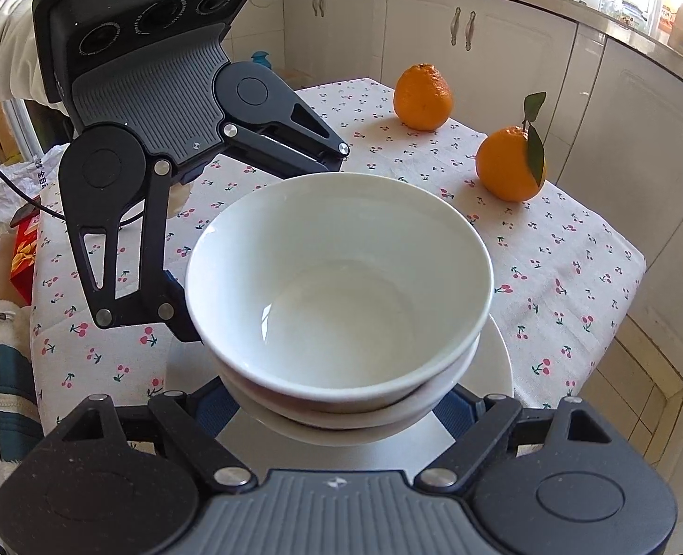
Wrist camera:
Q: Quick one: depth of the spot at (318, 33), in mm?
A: 1434
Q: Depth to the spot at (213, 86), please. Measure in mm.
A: 146
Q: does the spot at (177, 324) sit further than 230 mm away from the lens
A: no
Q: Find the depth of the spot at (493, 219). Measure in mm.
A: 324
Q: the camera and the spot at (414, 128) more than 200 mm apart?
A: yes
